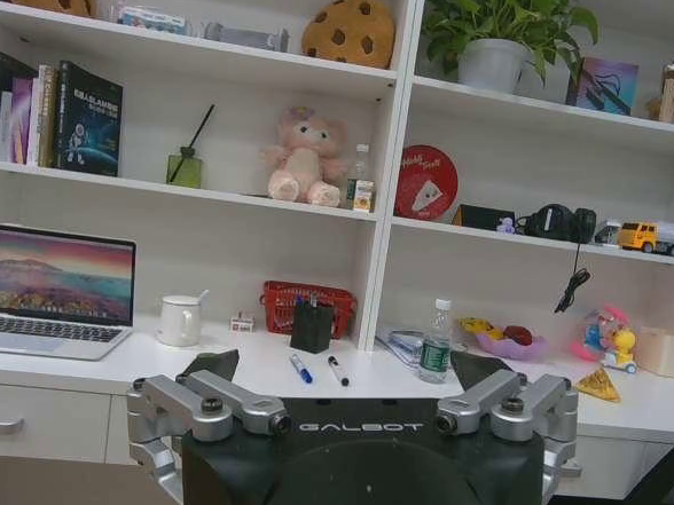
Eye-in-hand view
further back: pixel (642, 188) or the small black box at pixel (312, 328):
pixel (642, 188)
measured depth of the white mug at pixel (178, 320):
91.3 cm
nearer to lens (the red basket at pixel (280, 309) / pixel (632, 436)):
pixel (632, 436)
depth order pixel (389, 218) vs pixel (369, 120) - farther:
pixel (369, 120)
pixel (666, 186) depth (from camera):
142.7 cm
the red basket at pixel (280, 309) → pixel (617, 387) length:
86.2 cm
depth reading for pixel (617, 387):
111.7 cm
